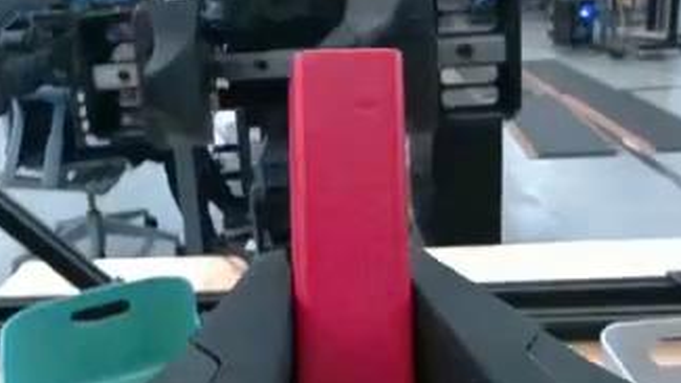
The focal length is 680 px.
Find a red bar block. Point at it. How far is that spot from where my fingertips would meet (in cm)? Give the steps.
Where the fingertips would meet: at (349, 279), depth ≈ 10.9 cm
Red bar block: at (350, 168), depth ≈ 8.9 cm
Forward = object depth − fingertip depth = 8.9 − 10.9 = -2.0 cm
Right of the fingertips ≈ -0.2 cm
Down from the fingertips ≈ -1.8 cm
Total distance = √(forward² + right² + down²) = √((-2.0)² + (-0.2)² + (-1.8)²) = 2.7 cm
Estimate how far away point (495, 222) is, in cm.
235.1
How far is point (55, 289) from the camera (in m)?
0.694
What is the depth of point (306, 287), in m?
0.087
